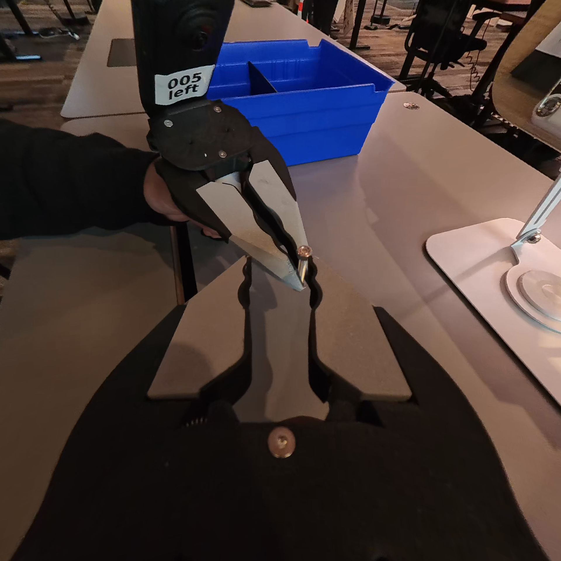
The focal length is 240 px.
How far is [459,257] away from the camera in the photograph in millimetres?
280

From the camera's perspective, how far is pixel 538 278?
10.12 inches

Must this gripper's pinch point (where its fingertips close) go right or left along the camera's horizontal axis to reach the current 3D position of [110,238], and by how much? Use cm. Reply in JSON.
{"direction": "left", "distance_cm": 19.8}

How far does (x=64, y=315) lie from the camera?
221 mm

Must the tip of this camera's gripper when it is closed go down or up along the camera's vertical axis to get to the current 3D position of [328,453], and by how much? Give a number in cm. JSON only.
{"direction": "down", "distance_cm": 5.0}

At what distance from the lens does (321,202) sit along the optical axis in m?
0.33

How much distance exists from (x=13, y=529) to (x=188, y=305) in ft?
0.65

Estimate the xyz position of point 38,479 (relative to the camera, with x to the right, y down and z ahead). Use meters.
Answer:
(-0.161, 0.132, 0.157)

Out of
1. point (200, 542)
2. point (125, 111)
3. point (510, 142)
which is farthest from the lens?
point (510, 142)

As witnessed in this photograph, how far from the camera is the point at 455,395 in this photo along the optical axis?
63 millimetres

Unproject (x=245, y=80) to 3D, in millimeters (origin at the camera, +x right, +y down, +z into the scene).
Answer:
(-63, -357, 420)

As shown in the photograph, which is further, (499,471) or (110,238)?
(110,238)

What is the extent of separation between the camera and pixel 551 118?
0.16 m

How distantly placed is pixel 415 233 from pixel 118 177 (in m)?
0.35

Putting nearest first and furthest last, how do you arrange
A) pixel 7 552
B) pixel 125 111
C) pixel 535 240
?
pixel 7 552, pixel 535 240, pixel 125 111

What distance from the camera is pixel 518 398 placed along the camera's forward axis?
199 mm

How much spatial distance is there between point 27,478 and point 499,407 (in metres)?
0.35

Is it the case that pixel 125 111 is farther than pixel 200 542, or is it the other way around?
pixel 125 111

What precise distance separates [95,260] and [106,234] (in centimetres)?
3.9

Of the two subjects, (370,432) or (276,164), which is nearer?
(370,432)

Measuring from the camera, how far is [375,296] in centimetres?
24.9

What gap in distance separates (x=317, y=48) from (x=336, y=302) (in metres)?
0.54

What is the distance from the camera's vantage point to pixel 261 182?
0.18m

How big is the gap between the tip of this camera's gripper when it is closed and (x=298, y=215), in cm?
4.8

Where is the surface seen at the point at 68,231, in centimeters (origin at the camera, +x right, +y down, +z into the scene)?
(-24.5, -5.6, 27.1)

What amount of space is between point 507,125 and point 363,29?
352.5 cm

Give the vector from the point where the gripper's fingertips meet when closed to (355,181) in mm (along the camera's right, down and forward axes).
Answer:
(115, -137, 208)
